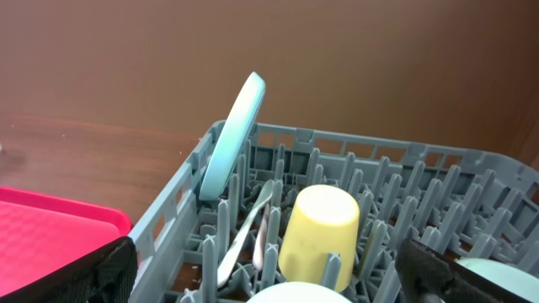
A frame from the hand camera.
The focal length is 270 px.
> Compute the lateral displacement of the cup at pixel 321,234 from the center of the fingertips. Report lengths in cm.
right 4.5cm
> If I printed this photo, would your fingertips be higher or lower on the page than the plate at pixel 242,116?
lower
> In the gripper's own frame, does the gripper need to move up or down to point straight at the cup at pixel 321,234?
down
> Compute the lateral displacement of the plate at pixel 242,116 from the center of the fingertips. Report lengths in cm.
left 2.7cm
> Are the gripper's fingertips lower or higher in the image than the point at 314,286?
higher
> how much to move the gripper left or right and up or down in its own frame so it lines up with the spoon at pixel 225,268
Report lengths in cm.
left 4.2cm, then down 14.6cm
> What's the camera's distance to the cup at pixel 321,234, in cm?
about 22.8cm
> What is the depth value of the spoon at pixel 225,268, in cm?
about 26.7cm
